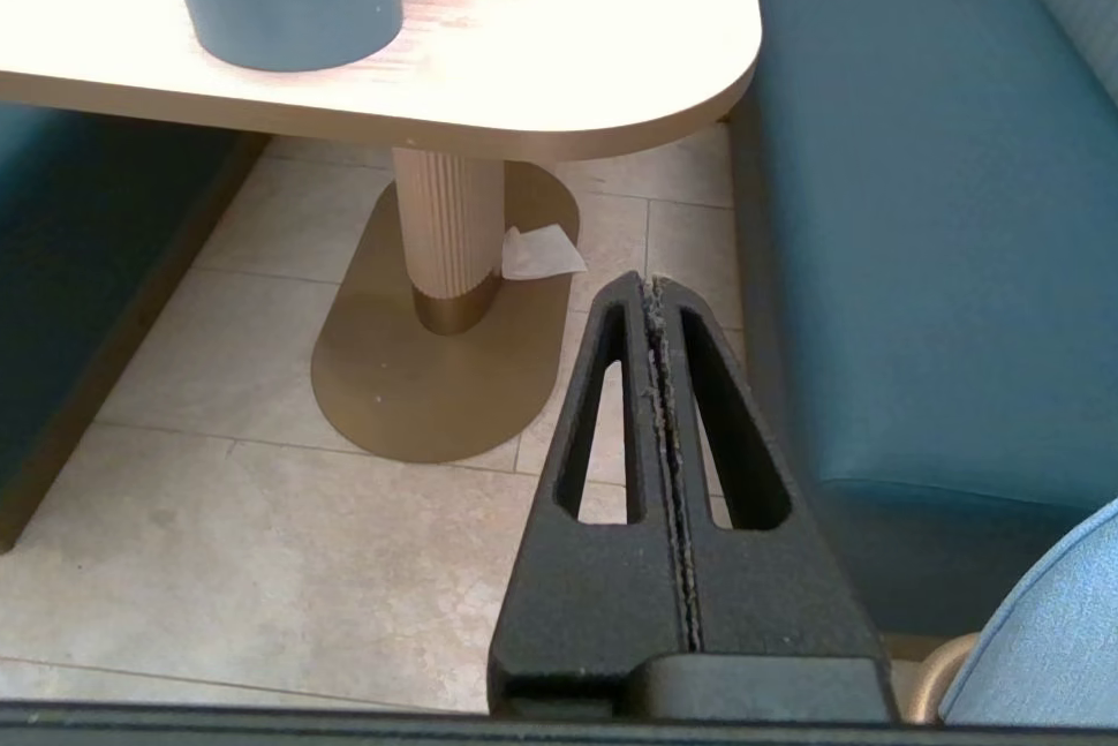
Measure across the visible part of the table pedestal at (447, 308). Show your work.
True size ≈ 38.1 cm
Edge pixels: (339, 290), (563, 329)
Size in pixels = √((563 − 339)² + (329 − 290)²) = 227 px
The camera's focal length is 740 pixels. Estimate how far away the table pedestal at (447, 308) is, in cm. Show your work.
Depth = focal length × true size / size in pixels = 740 × 38.1 / 227 = 124.2 cm
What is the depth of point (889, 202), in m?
0.82
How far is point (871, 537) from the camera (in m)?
0.67
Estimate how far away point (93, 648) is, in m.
0.87
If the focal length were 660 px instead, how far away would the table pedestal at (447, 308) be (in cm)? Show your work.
Depth = focal length × true size / size in pixels = 660 × 38.1 / 227 = 110.8 cm
